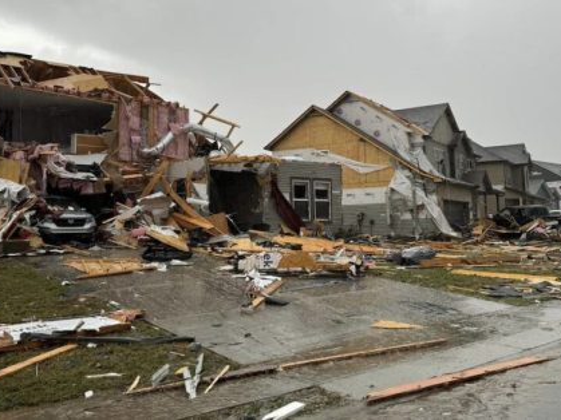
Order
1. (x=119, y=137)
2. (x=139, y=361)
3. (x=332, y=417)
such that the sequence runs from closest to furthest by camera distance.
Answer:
(x=332, y=417) < (x=139, y=361) < (x=119, y=137)

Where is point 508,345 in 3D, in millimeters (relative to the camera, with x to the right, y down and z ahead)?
(2718, 1624, 6665)

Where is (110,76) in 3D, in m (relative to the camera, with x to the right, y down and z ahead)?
(-6.70, -5.27, 23.13)

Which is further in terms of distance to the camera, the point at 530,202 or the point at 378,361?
the point at 530,202

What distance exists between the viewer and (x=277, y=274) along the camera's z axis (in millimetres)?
11568

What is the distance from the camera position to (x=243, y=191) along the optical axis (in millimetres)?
22161

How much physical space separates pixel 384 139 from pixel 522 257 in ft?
55.2

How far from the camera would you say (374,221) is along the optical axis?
3009 cm

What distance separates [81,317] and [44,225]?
27.5 ft

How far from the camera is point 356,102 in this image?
112 feet

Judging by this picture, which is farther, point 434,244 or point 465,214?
point 465,214

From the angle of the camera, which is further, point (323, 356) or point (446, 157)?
point (446, 157)

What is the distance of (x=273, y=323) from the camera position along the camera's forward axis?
25.6 feet

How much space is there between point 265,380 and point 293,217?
52.6 ft

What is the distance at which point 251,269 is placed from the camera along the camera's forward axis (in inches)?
452

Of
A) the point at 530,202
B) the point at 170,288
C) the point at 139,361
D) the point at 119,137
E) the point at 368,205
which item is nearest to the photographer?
the point at 139,361

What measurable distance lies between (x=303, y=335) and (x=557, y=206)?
206ft

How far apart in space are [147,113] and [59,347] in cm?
1725

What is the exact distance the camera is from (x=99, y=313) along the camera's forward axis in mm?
7892

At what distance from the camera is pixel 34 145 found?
1838 cm

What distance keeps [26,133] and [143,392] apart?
67.0ft

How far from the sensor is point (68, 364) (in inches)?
228

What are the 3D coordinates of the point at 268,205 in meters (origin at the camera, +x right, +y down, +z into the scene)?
(-0.44, -0.17, 21.25)
